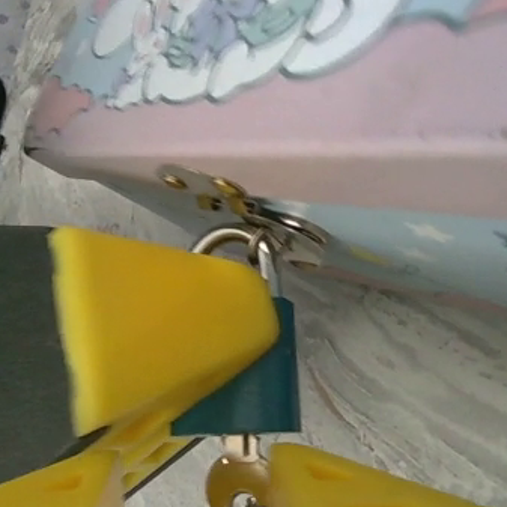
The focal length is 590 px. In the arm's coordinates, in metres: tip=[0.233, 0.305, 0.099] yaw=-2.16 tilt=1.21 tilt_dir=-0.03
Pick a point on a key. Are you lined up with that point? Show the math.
Key: at (235, 494)
Going straight down, the gripper lands at: (265, 480)
Error right in the image ≈ -0.007 m
Error up in the image ≈ -0.001 m
Image right, in the arm's axes = (cos(yaw), sin(yaw)) = (cos(-2.16), sin(-2.16)) = (-0.556, -0.831)
Image up, in the arm's axes = (-sin(yaw), cos(yaw)) = (0.831, -0.556)
Move = error right × image right + error up × image up = -0.007 × (-0.556, -0.831) + (-0.001) × (0.831, -0.556) = (0.003, 0.006) m
New position = tip + move = (0.233, 0.305) + (0.003, 0.006) = (0.236, 0.311) m
Distance to move = √(0.003² + 0.006²) = 0.007 m
Lined up (within 0.02 m)? 0.007 < 0.02, so yes
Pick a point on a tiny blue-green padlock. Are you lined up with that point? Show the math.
Tiny blue-green padlock: at (247, 381)
Going straight down, the gripper lands at: (265, 480)
Error right in the image ≈ 0.002 m
Error up in the image ≈ 0.016 m
Image right, in the arm's axes = (cos(yaw), sin(yaw)) = (cos(-2.16), sin(-2.16)) = (-0.556, -0.831)
Image up, in the arm's axes = (-sin(yaw), cos(yaw)) = (0.831, -0.556)
Move = error right × image right + error up × image up = 0.002 × (-0.556, -0.831) + 0.016 × (0.831, -0.556) = (0.012, -0.011) m
New position = tip + move = (0.233, 0.305) + (0.012, -0.011) = (0.245, 0.294) m
Distance to move = √(0.012² + (-0.011)²) = 0.016 m
Lined up (within 0.02 m)? 0.016 < 0.02, so yes
